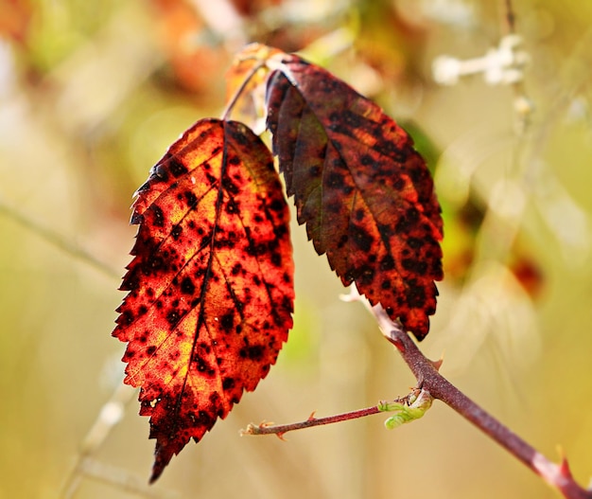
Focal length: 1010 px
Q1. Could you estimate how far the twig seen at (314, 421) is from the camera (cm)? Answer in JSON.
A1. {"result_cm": 14.5}

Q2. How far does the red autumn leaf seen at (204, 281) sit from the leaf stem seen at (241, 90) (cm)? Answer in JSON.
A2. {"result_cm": 3.8}

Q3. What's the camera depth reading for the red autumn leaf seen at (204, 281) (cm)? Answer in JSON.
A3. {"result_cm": 16.1}

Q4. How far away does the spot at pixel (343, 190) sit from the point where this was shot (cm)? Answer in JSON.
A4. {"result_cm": 16.5}

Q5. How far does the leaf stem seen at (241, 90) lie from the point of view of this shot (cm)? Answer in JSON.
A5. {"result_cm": 17.9}

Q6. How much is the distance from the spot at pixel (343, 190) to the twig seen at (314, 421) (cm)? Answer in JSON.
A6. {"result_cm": 4.0}

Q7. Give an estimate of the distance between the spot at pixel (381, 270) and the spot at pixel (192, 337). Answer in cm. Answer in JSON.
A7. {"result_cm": 3.2}

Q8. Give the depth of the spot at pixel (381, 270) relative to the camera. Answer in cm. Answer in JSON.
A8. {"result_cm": 16.2}

